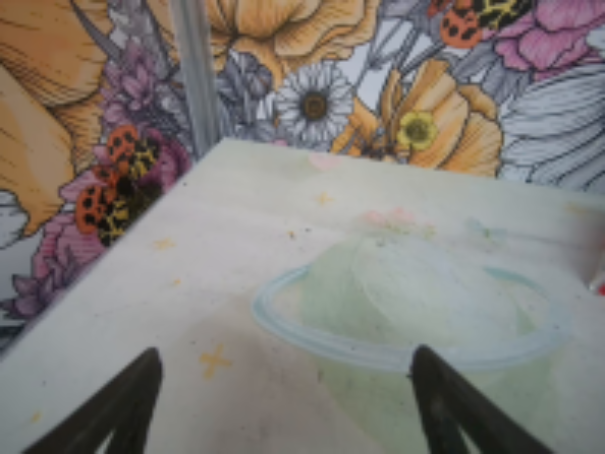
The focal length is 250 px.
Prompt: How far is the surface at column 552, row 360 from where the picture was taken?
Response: 0.208 m.

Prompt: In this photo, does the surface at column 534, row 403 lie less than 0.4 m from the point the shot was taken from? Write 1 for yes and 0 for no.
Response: 1

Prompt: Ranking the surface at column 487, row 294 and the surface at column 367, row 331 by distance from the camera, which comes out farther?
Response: The surface at column 487, row 294.

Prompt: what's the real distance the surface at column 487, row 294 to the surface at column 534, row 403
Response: 0.081 m.

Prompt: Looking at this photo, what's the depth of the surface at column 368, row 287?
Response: 0.241 m.

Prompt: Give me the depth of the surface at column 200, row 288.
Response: 0.229 m.

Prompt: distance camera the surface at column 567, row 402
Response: 0.188 m.

